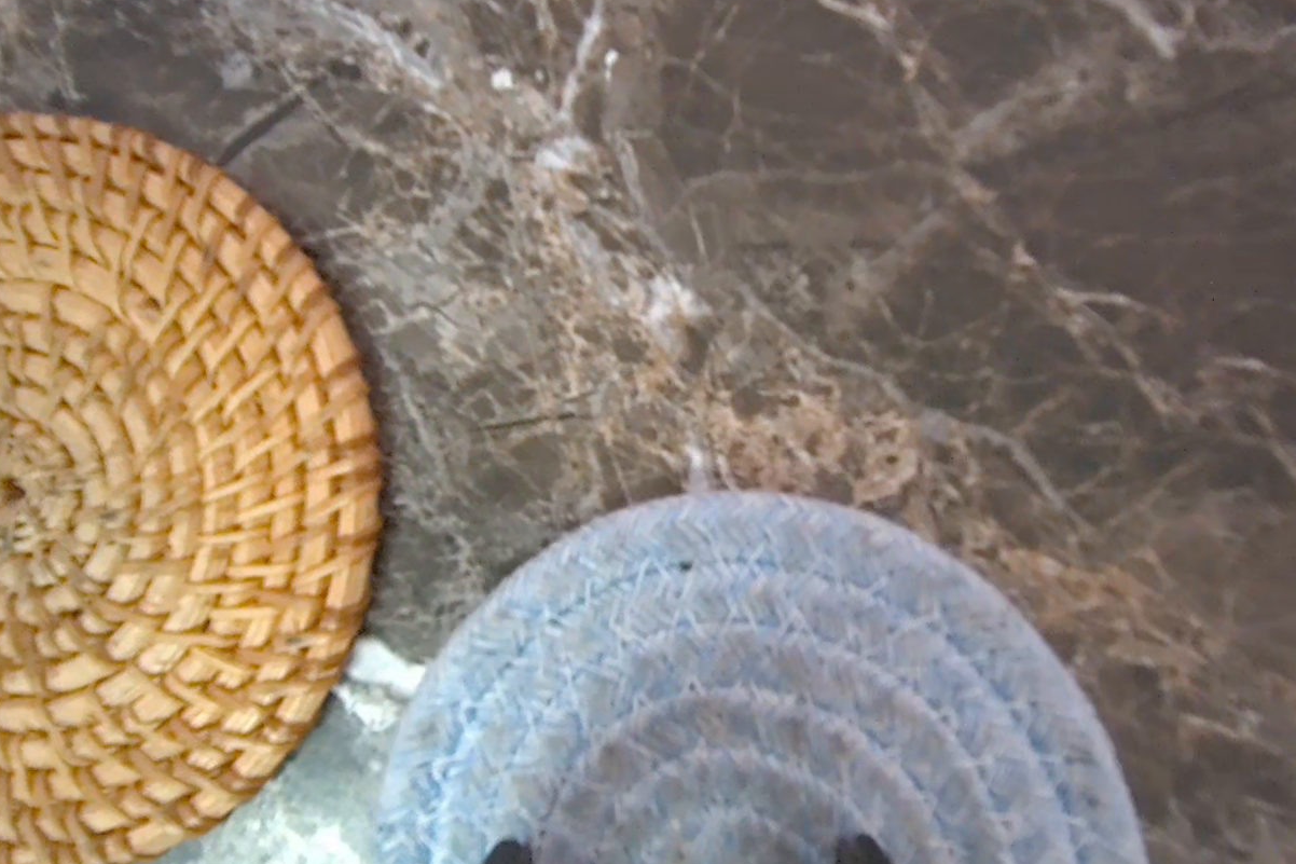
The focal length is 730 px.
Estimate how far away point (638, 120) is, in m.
0.105
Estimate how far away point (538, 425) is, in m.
0.107
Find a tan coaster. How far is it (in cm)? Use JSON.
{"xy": [40, 467], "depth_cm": 10.8}
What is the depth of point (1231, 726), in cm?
10.0
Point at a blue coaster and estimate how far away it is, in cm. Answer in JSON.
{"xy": [744, 677], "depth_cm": 9.9}
